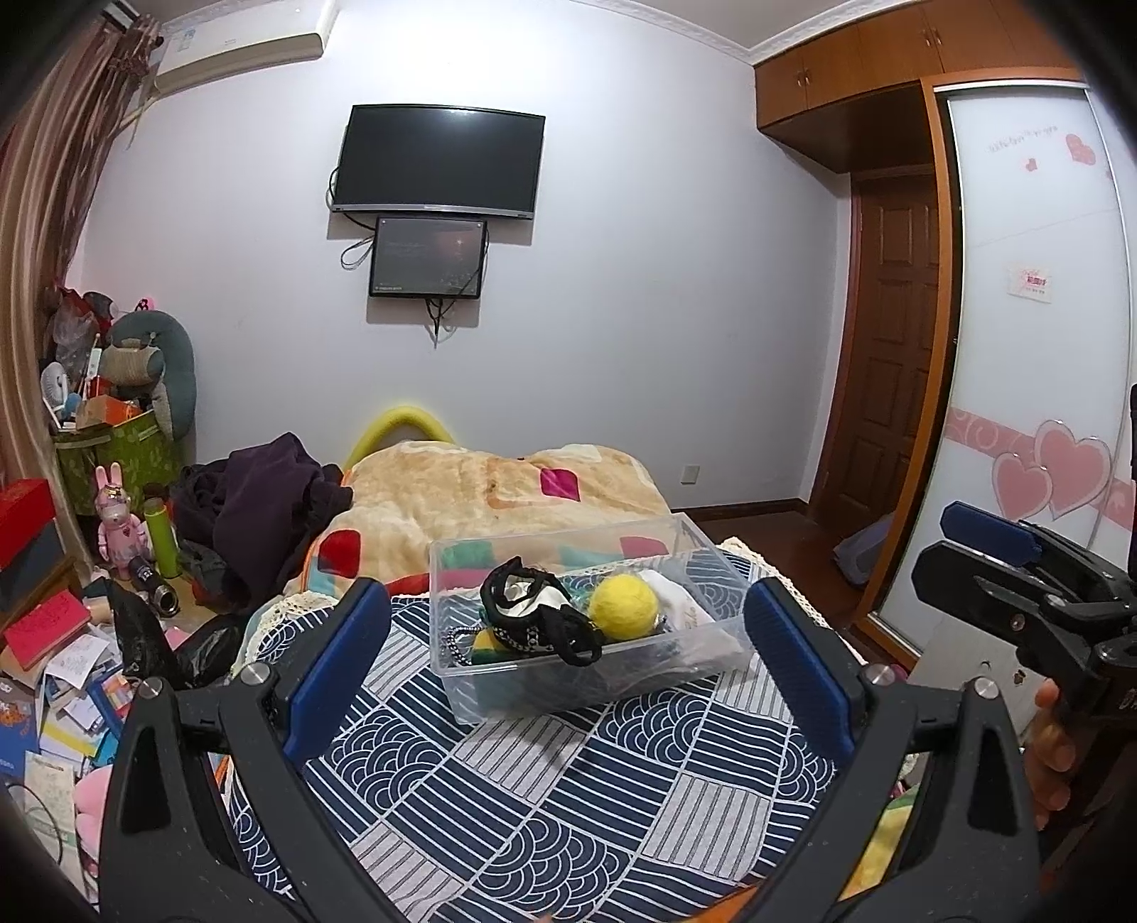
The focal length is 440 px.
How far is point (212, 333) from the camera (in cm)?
119.0
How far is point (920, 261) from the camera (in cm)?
141.9
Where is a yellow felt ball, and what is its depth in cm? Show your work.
Pixel: (622, 607)
Edge pixels: (588, 607), (658, 607)
Apparent size = 658 − 588 = 70 px
True size ≈ 4.9 cm
Distance from the camera = focal length × true size / apparent size = 440 × 4.9 / 70 = 30.8 cm
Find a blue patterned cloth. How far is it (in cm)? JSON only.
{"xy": [633, 809], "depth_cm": 21.4}
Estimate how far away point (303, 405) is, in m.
1.418
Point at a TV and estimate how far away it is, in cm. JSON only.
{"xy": [404, 158], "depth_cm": 117.9}
